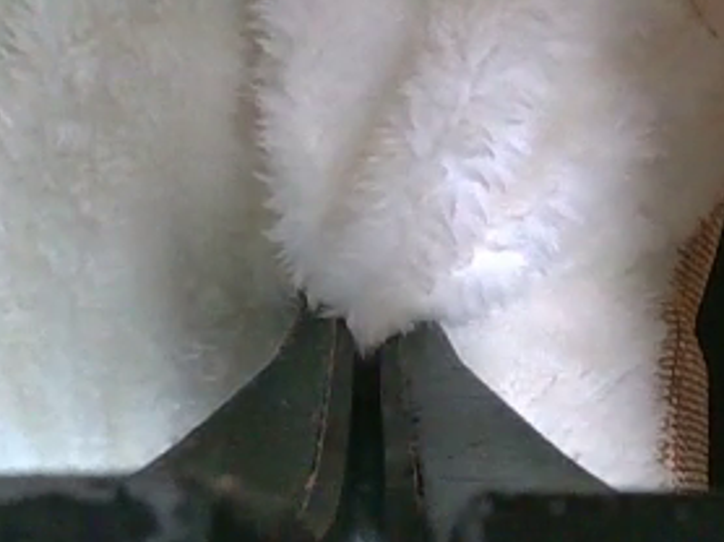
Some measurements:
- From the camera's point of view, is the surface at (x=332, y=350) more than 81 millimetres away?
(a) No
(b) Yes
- b
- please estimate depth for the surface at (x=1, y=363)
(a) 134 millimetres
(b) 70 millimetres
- a
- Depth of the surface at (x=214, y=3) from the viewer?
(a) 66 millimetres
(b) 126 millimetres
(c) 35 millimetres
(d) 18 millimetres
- b
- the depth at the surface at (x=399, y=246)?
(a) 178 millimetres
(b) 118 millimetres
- b
